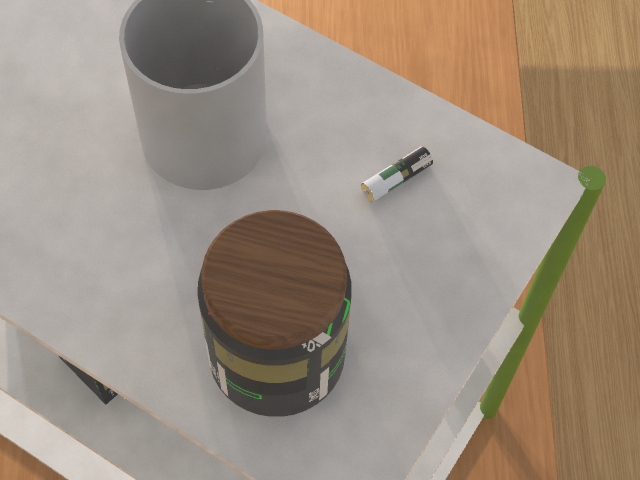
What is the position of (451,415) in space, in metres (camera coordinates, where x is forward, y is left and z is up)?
(0.950, -0.107, -0.143)

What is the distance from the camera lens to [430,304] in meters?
0.74

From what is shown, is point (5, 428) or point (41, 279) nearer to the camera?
point (41, 279)

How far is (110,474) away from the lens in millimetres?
1158

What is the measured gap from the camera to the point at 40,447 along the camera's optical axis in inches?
46.04

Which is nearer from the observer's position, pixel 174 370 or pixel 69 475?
pixel 174 370

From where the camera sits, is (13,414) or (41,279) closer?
(41,279)

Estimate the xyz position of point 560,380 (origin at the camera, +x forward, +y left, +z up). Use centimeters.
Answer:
(187.6, -38.7, -22.6)

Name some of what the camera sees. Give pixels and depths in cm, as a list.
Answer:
- jar (275, 312): 60.6 cm

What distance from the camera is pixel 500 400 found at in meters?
1.16

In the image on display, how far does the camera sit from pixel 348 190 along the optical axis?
2.546ft

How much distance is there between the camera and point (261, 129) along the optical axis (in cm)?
75.9

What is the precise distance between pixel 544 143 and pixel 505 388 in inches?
40.67

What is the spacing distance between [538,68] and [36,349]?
55.48 inches

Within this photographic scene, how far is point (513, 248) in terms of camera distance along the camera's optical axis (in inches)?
29.87

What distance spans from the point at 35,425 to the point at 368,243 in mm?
560

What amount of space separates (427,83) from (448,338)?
71.1cm

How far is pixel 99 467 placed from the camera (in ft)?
3.81
